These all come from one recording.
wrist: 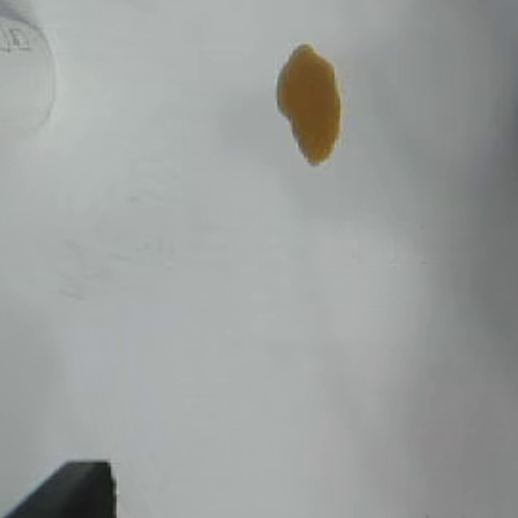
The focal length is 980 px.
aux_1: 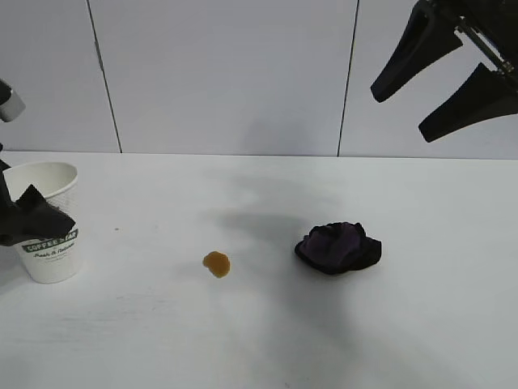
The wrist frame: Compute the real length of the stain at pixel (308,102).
around 0.045m

